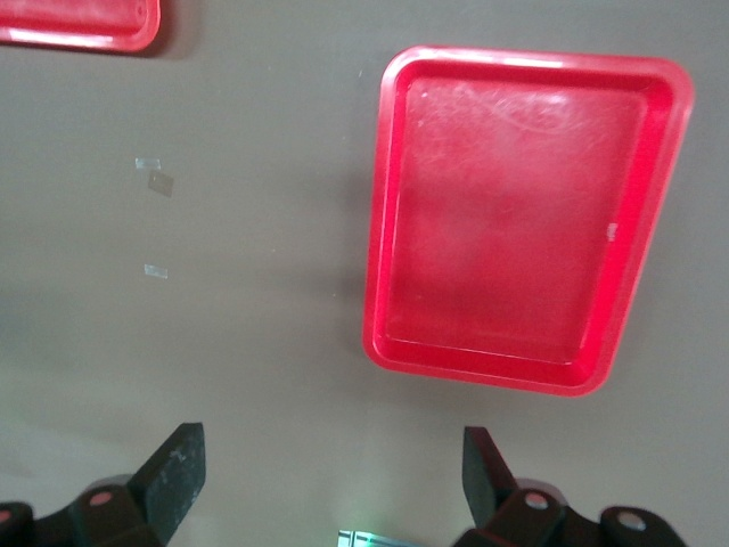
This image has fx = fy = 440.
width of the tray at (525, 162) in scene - 26.4 cm
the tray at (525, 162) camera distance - 42.9 cm
